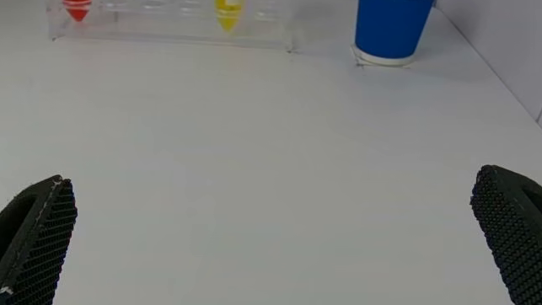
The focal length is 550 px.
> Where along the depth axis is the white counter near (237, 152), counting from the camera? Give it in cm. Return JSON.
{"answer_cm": 38.9}
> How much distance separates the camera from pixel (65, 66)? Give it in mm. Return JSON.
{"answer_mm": 481}
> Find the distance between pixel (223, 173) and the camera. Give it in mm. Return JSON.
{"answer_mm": 367}
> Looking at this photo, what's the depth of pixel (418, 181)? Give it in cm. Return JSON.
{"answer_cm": 38.2}
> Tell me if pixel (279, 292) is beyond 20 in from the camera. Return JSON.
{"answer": false}
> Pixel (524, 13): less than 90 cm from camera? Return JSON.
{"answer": true}
